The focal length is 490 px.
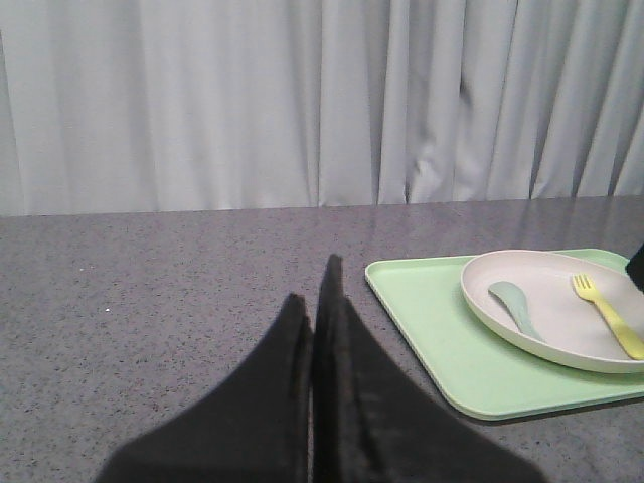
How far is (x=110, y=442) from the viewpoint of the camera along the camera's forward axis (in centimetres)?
36.3

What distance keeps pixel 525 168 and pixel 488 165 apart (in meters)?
0.080

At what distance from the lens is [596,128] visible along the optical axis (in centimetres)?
92.9

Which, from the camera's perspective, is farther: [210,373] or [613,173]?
[613,173]

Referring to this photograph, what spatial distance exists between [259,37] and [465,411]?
569 mm

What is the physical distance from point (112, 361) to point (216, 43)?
18.37 inches

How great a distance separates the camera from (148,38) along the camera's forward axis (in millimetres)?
689

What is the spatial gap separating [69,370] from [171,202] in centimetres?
38.9

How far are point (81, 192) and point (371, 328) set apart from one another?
494mm

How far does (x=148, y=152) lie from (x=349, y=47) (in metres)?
0.342

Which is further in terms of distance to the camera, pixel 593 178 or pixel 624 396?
pixel 593 178

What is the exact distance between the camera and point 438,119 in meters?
0.841

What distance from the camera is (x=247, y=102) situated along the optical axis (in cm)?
75.4

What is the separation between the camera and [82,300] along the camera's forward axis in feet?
1.753

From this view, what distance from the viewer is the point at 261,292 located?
56.9cm

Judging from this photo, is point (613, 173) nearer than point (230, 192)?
No

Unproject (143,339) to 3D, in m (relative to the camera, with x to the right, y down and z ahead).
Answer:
(-0.173, 0.116, 0.477)

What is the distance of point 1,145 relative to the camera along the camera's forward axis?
689mm

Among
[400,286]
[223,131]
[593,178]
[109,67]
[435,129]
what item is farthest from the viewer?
[593,178]

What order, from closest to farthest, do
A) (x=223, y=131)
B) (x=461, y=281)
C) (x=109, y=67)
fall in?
(x=461, y=281), (x=109, y=67), (x=223, y=131)

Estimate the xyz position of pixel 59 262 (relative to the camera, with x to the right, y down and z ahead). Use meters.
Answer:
(-0.322, 0.053, 0.610)

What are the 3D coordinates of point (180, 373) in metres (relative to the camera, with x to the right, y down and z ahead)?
(-0.125, 0.136, 0.435)

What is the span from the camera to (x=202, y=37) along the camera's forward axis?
706 millimetres
